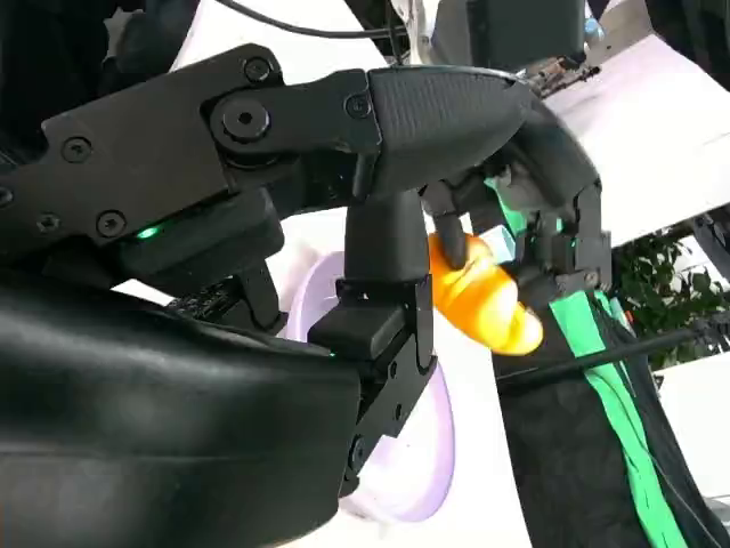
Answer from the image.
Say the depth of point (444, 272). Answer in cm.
22.8 cm.
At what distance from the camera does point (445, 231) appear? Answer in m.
0.225 m.
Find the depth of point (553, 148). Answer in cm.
19.5 cm.
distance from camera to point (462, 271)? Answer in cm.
22.8 cm.
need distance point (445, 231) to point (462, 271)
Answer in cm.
2.2 cm.
